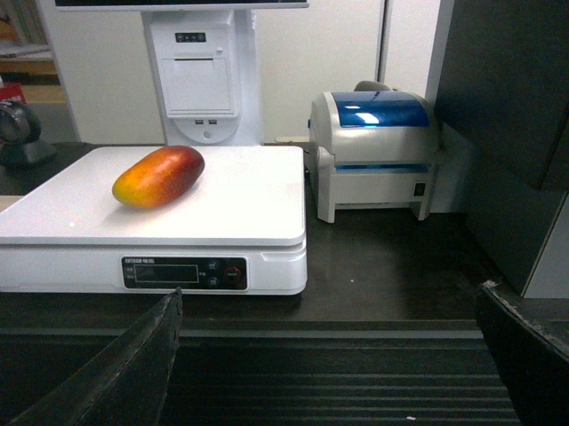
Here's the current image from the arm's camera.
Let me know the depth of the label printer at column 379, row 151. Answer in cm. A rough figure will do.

50 cm.

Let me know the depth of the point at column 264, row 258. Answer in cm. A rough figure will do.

37 cm.

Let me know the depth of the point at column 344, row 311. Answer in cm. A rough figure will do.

40 cm.

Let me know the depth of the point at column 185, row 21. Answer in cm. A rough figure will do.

55 cm.

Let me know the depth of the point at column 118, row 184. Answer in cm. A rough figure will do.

38 cm.

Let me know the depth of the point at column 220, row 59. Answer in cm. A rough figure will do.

57 cm.

